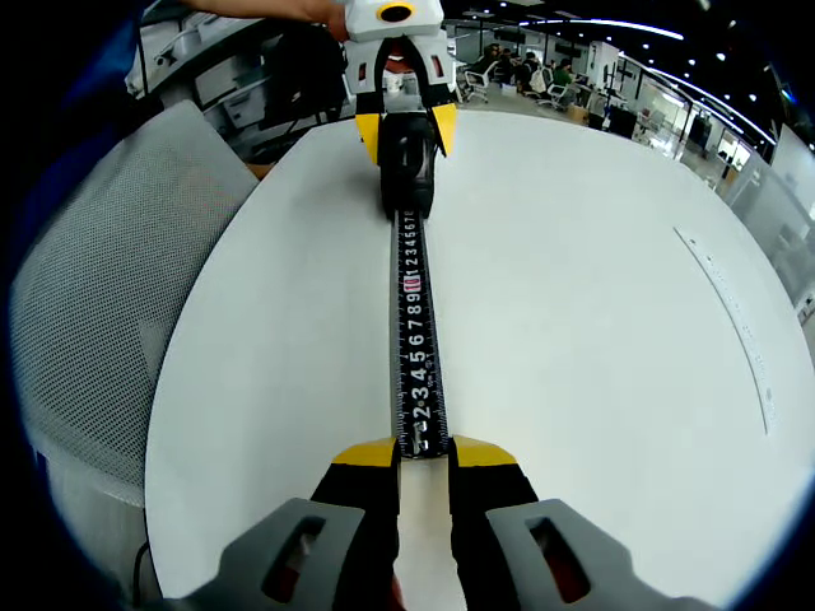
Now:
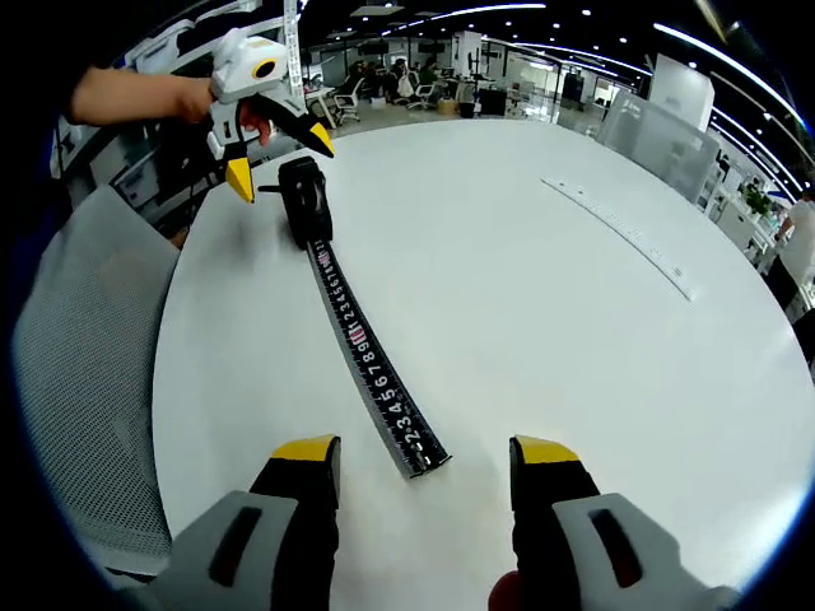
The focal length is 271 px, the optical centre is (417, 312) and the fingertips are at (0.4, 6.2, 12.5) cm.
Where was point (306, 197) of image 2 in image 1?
[409, 158]
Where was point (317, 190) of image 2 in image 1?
[425, 154]
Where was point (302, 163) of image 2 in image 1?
[415, 118]
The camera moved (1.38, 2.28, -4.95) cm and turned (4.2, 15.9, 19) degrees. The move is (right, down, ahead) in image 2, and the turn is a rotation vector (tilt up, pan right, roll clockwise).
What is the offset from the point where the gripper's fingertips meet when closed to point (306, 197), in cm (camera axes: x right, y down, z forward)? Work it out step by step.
In image 1: (409, 158)
Lens distortion: too large to triangulate
Depth by eye ~ 23.5 cm
Right of the camera ~ -11.0 cm
Down from the camera ~ -11.3 cm
Offset = (right, down, depth) - fingertips = (-11.0, -11.3, 23.5) - (0.4, 6.2, 12.5) = (-11.4, -17.5, 11.0) cm
Between the fingers? no
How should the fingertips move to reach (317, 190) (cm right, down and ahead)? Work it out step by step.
In image 1: (425, 154)
Lens distortion: too large to triangulate
Depth by eye ~ 23.7 cm
Right of the camera ~ -9.9 cm
Down from the camera ~ -12.2 cm
Offset = (right, down, depth) - fingertips = (-9.9, -12.2, 23.7) - (0.4, 6.2, 12.5) = (-10.3, -18.4, 11.2) cm
Between the fingers? no
